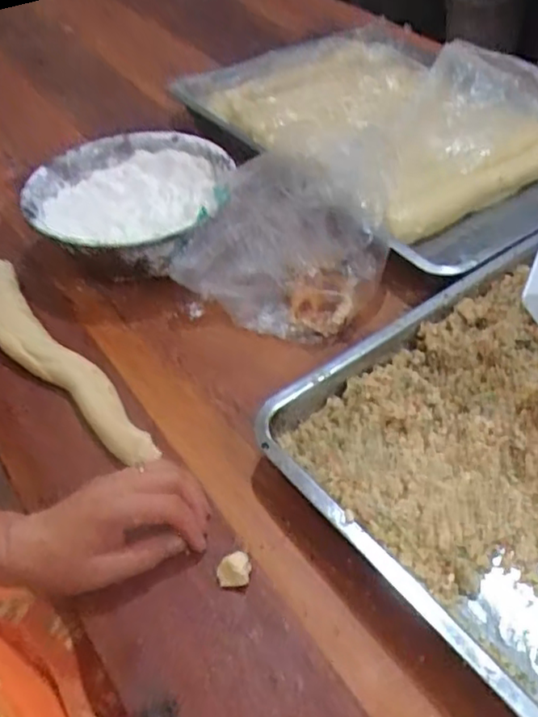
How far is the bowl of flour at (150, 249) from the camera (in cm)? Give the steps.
Edges: (34, 170), (229, 170)
Physical size ≈ 21.2 cm
Apparent size = 229 - 34 = 195 px
Focal length ≈ 650 px
Depth = focal length * physical size / apparent size = 650 * 21.2 / 195 = 70.7 cm
